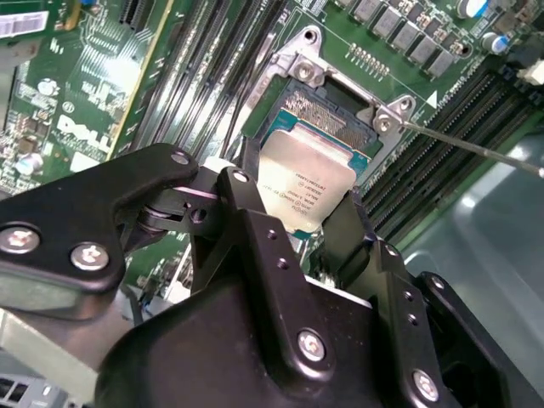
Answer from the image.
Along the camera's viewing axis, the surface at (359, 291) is four inches out.
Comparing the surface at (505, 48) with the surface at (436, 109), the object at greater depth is the surface at (436, 109).
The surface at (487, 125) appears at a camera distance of six inches.
